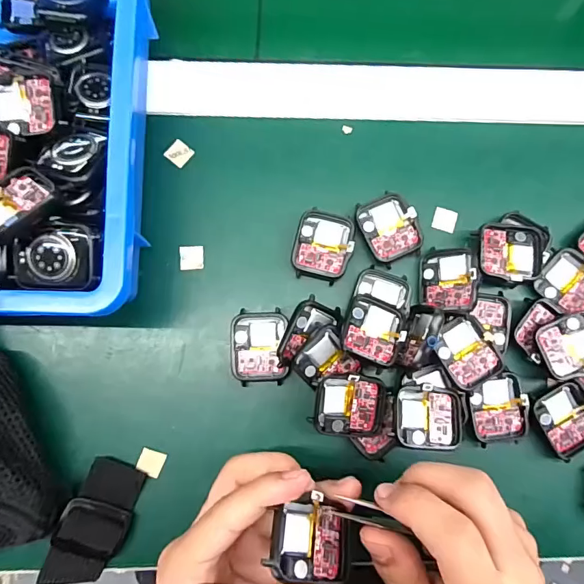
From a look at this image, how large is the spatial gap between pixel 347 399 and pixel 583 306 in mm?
170

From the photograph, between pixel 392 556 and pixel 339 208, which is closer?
pixel 392 556

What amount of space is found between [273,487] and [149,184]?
0.700ft

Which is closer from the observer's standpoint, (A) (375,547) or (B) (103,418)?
(A) (375,547)

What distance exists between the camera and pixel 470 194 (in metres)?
0.305

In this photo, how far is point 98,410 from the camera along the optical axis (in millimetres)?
284

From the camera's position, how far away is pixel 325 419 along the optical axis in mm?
261

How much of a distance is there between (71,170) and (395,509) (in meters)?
0.247

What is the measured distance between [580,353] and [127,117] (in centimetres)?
30.9

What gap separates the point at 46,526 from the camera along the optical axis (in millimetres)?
247

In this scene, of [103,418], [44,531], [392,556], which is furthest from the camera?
[103,418]

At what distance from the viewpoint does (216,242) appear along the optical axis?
299mm

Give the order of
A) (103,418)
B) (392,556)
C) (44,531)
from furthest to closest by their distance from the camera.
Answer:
1. (103,418)
2. (44,531)
3. (392,556)

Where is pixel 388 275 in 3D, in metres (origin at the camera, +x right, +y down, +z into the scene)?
(0.066, -0.011, 0.286)

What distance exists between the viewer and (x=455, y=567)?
6.75 inches

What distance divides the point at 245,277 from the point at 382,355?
0.349 ft

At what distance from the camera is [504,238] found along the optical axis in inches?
10.89

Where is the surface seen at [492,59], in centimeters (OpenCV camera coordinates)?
(15.2, -17.5, 32.0)

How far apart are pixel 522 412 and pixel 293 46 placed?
0.310 metres

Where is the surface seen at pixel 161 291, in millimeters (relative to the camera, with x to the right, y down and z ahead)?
(-86, 0, 293)

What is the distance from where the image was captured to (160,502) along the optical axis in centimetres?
27.3

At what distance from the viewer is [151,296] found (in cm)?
29.2

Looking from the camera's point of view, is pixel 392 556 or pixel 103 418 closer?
pixel 392 556
